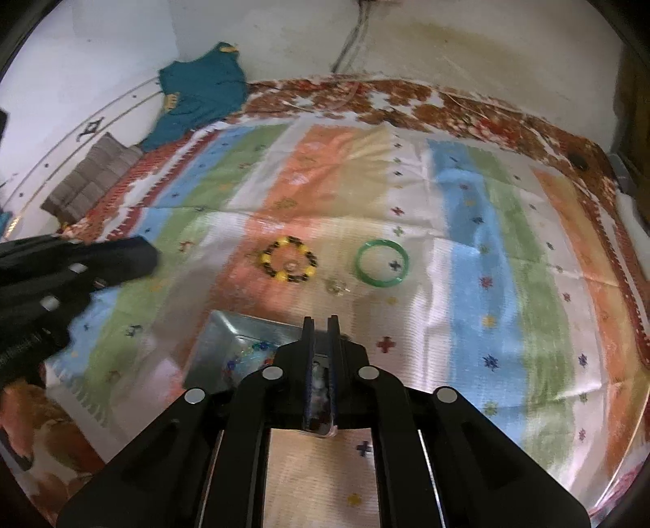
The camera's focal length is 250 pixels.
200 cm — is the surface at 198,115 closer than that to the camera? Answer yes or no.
Yes
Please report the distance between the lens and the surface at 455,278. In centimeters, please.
Approx. 30.5 cm
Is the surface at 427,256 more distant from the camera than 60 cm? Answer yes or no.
No
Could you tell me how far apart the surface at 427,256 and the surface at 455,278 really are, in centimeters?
Approx. 5.0 cm
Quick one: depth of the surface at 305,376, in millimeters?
Approx. 78 mm
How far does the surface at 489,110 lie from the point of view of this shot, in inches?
Approx. 24.2 in
